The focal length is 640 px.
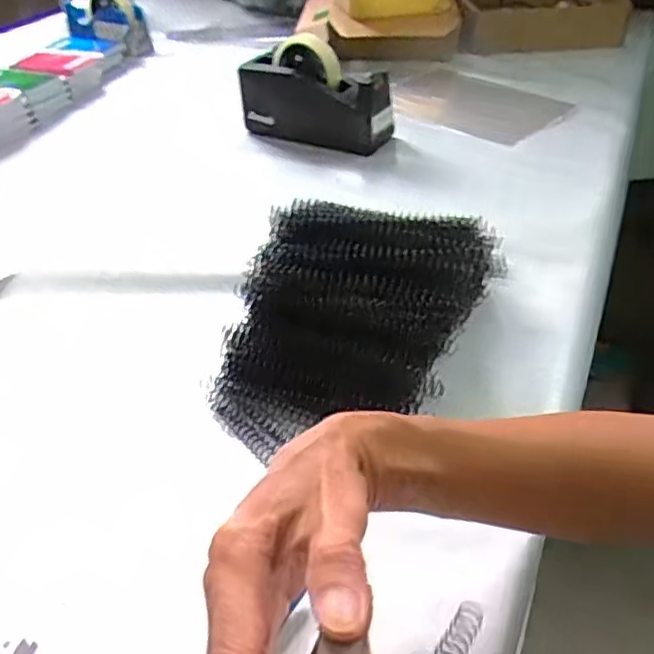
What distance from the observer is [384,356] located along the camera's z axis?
1.479 feet

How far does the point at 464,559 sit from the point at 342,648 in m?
0.20

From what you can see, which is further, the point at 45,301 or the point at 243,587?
the point at 45,301

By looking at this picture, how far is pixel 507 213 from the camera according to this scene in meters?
0.81

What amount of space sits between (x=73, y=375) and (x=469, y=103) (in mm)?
812

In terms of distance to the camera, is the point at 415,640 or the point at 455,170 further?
the point at 455,170

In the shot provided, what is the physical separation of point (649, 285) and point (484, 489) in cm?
121.5

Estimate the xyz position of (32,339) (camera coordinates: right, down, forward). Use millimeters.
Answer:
(-262, 11, 571)

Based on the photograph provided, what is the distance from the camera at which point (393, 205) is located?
2.720 feet

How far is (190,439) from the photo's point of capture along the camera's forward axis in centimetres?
45.9

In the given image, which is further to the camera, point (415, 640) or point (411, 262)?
point (411, 262)

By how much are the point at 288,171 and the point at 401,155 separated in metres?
0.15

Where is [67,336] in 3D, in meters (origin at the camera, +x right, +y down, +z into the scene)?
(-0.231, 0.008, 0.572)

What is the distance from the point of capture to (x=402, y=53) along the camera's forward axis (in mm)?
1131

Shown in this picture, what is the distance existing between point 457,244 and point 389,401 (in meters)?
0.13

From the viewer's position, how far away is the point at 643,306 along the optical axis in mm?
1402

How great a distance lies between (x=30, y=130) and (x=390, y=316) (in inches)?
29.85

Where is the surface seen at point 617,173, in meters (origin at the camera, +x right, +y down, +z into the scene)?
(0.364, -0.192, 0.804)

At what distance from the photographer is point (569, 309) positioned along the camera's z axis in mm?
561

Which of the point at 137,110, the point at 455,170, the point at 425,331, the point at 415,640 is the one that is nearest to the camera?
the point at 415,640

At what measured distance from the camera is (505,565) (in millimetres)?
368

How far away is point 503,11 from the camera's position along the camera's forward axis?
3.963 ft

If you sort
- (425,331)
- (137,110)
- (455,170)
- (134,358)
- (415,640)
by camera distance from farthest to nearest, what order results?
(137,110) → (455,170) → (134,358) → (425,331) → (415,640)
